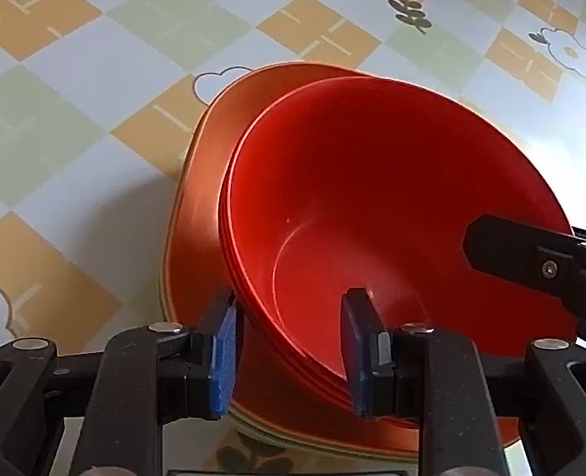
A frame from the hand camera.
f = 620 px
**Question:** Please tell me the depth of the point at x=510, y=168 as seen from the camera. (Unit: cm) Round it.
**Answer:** About 20 cm

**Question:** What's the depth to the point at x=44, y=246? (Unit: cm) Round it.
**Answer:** About 21 cm

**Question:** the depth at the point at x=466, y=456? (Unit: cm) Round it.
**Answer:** About 7 cm

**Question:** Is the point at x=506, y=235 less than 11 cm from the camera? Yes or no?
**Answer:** No

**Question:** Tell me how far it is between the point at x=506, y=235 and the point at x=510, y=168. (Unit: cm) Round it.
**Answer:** About 3 cm

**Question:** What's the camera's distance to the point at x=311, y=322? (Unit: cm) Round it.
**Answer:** About 19 cm

